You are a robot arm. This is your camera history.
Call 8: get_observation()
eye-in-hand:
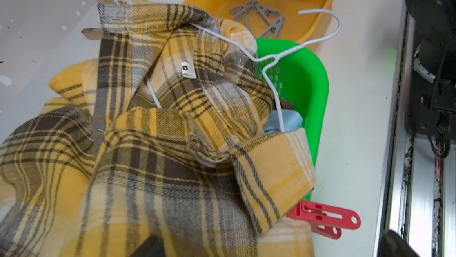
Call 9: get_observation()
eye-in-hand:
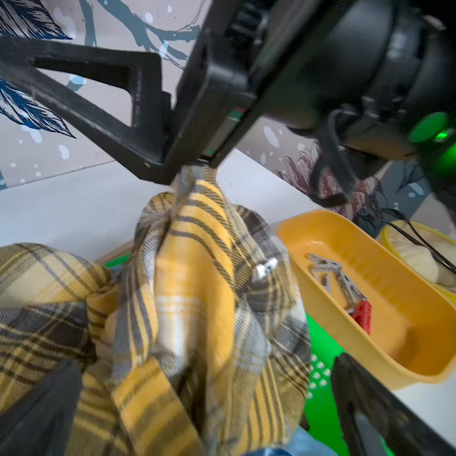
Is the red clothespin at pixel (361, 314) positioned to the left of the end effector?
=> No
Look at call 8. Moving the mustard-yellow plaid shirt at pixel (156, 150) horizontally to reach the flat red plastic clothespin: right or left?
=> Right
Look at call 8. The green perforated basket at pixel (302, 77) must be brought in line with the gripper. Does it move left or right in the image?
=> Left
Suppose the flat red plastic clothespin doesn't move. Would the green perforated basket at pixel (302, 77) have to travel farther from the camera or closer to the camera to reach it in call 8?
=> Closer
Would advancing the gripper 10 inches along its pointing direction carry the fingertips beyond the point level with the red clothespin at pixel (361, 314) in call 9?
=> Yes
